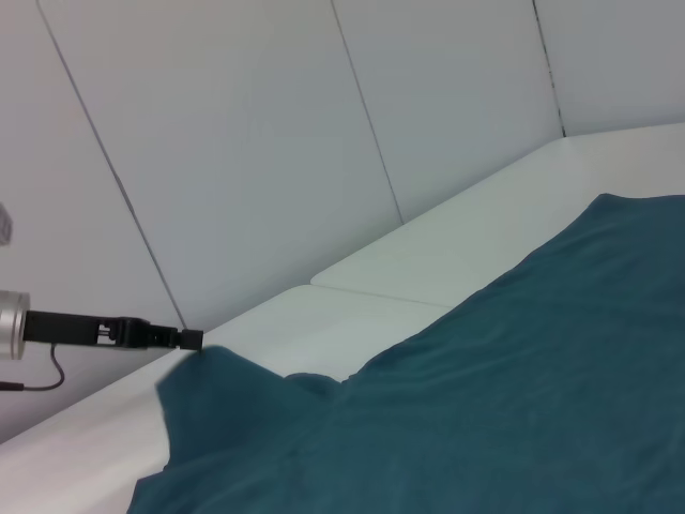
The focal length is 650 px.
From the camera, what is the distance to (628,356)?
1.528ft

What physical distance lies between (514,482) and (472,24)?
897mm

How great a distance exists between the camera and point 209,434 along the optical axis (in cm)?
57.4

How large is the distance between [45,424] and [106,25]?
1.590ft

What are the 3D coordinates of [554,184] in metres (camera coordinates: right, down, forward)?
(0.299, -0.110, 0.947)

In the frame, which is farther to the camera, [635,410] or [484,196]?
[484,196]

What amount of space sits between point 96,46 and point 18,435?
47.2cm

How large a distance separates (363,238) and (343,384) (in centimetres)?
49.7

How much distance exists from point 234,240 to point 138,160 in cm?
16.9

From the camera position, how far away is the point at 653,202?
2.376 ft

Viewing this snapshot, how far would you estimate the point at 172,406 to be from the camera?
0.662 m

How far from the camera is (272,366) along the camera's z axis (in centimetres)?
68.0

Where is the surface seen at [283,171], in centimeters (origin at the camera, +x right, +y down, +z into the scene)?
(-9.6, -13.0, 95.1)

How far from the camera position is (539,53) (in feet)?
3.845

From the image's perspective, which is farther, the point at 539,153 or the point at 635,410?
the point at 539,153

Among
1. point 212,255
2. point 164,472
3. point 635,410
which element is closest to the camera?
point 635,410

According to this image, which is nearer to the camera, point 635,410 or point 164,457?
point 635,410

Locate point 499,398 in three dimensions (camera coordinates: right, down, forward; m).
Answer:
(0.108, 0.099, 0.467)

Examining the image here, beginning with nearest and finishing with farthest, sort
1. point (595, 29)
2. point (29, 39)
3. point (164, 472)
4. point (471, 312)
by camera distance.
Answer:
point (164, 472)
point (471, 312)
point (29, 39)
point (595, 29)

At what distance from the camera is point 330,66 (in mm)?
973

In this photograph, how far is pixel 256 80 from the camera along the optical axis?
36.02 inches

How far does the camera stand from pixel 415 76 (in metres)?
1.055

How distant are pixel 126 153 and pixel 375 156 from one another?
382mm
